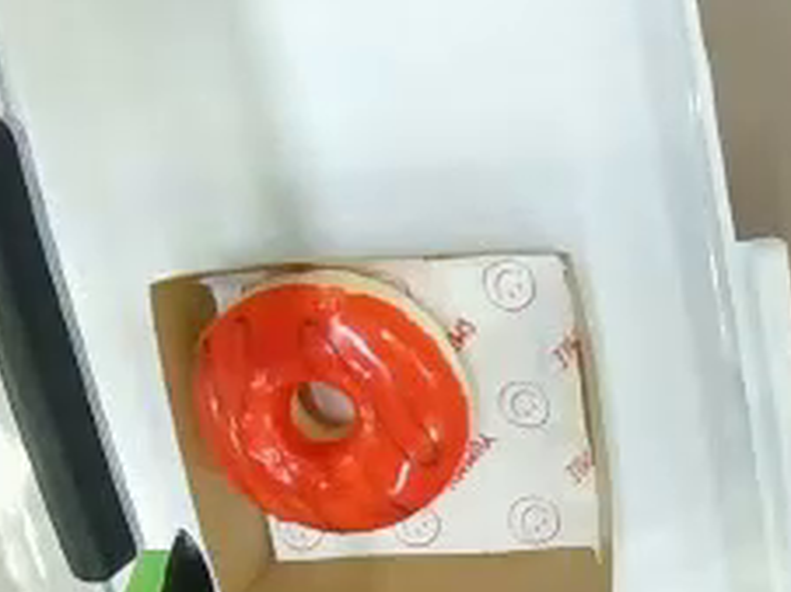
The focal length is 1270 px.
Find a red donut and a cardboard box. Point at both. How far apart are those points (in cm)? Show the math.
Red donut: pixel (362, 464), depth ≈ 40.8 cm
Cardboard box: pixel (516, 586), depth ≈ 42.3 cm
Difference across the image ≈ 7.0 cm
Depth difference = 42.3 − 40.8 = 1.5 cm
Straight-line distance = √(difference across the image² + depth difference²) = √(7.0² + 1.5²) = 7.2 cm
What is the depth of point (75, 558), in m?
0.240
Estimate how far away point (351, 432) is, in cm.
41.0
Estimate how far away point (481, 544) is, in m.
0.439
